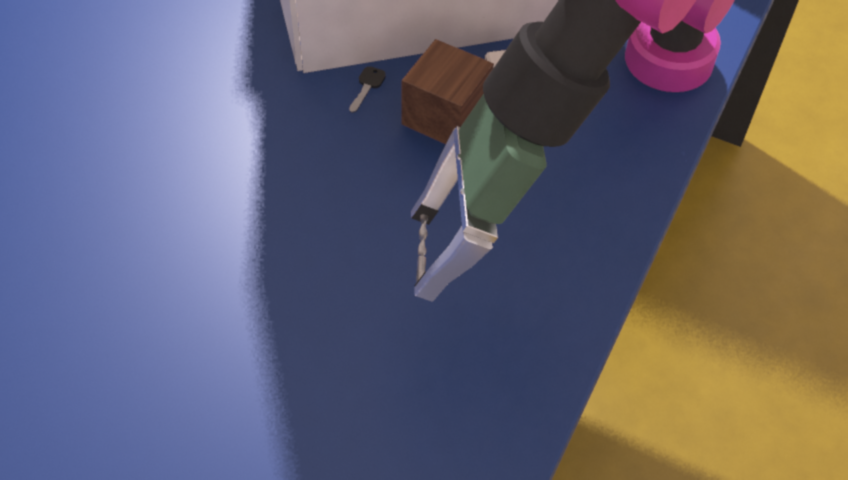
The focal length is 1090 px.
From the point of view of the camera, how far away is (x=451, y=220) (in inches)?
33.81

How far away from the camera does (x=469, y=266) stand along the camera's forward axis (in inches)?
26.49

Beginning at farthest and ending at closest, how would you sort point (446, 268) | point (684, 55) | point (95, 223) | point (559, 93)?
point (684, 55)
point (95, 223)
point (446, 268)
point (559, 93)

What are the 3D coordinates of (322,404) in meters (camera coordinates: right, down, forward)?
(-0.071, 0.116, 0.765)

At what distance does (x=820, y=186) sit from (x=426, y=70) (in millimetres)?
1094

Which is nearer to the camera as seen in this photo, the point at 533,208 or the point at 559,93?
the point at 559,93

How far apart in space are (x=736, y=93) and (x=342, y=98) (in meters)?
0.981

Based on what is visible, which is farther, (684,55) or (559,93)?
(684,55)

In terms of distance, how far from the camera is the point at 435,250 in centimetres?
84.2

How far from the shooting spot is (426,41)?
95.3 cm

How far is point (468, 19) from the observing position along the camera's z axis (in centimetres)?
94.4

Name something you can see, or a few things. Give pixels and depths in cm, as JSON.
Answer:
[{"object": "cube", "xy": [442, 90], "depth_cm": 86.4}, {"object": "key", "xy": [368, 84], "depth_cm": 93.7}]

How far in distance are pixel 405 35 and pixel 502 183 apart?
34.0cm

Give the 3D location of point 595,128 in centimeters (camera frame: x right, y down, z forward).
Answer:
(14.5, -9.4, 91.6)

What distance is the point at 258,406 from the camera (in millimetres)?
763

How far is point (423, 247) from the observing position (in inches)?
29.08

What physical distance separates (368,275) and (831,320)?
1.025 m

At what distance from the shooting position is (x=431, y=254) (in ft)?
2.755
